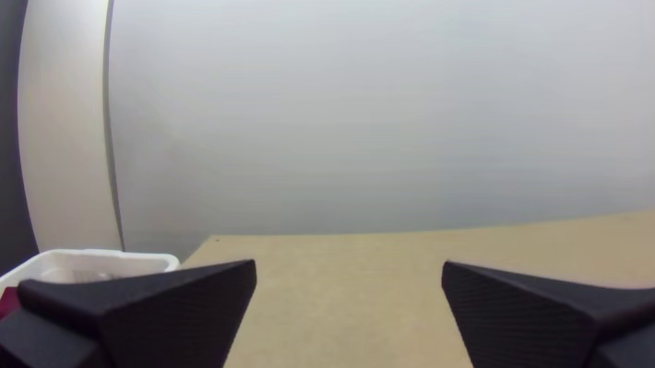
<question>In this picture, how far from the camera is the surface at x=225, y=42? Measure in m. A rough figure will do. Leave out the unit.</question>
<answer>0.62</answer>
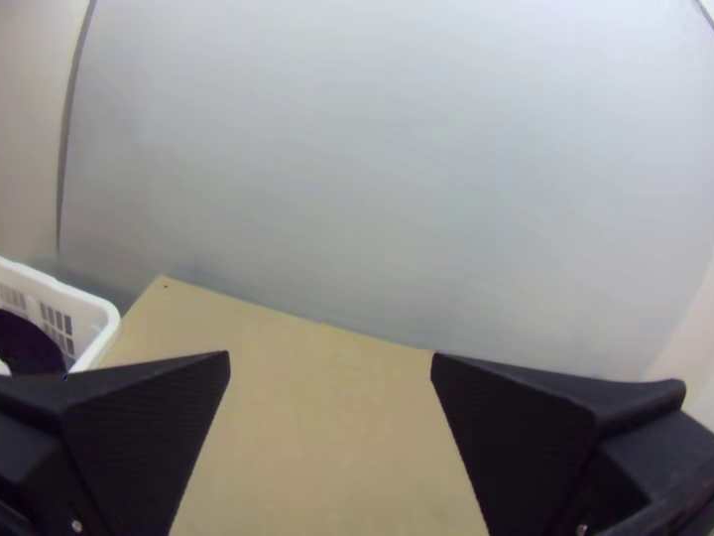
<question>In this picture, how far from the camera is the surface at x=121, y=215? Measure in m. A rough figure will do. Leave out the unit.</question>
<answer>0.58</answer>
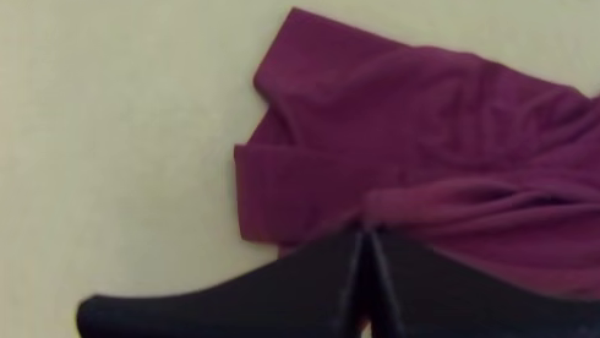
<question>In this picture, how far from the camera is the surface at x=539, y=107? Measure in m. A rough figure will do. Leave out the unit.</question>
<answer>0.29</answer>
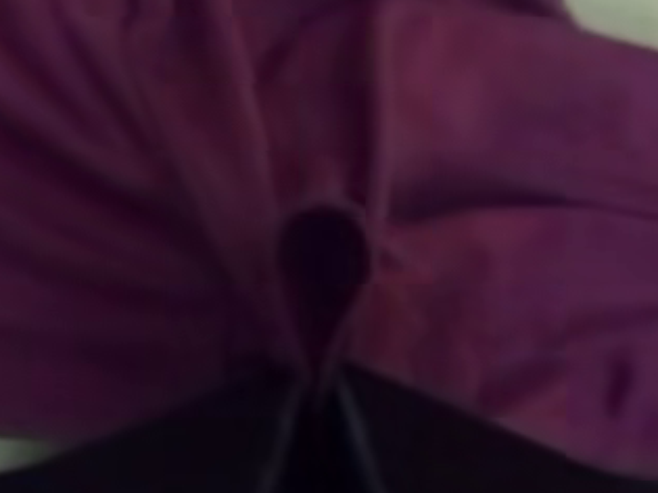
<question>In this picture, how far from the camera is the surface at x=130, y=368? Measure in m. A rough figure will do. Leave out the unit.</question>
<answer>0.16</answer>
